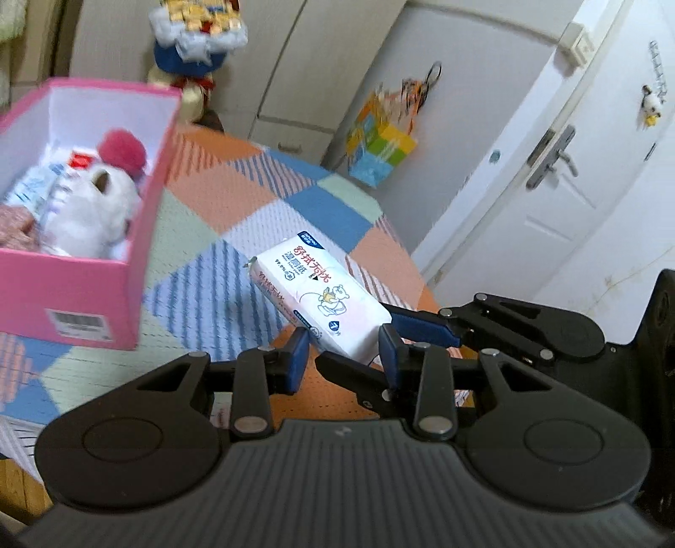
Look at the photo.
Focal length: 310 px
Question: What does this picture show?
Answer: A black gripper holds a small white and pink packet with Chinese text above a patchwork-patterned cloth, with an open box of items to the left and a white door in the background.

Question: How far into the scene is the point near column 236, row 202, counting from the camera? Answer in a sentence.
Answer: I'd estimate 15.5 in.

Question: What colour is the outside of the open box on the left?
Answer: Pink

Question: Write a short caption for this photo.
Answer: A robotic gripper grasps a small packet over a colourful patchwork cloth.

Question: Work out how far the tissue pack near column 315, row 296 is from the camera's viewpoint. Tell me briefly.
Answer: Estimated at 6.6 in.

